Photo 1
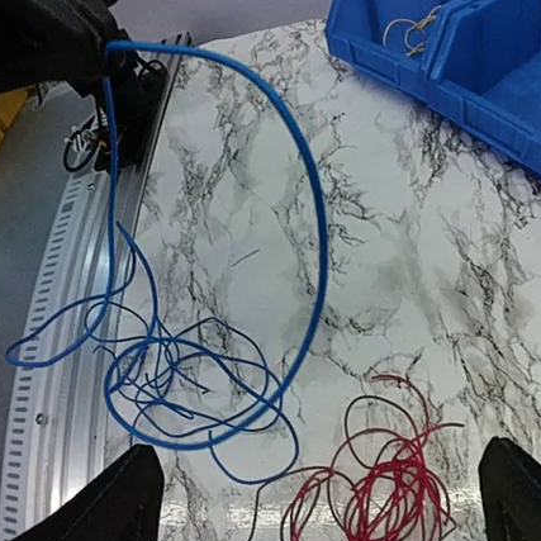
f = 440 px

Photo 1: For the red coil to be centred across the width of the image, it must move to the left.
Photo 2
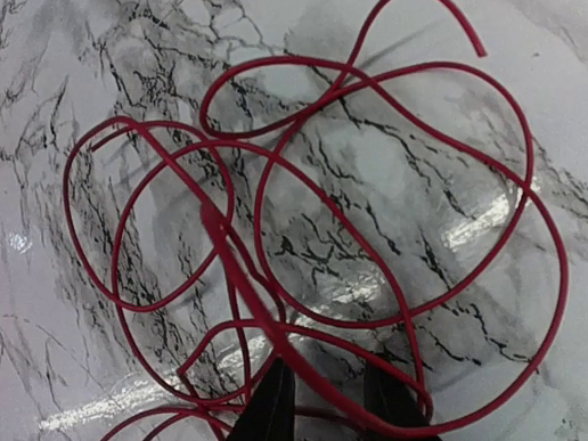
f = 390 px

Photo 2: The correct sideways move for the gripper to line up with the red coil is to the left.
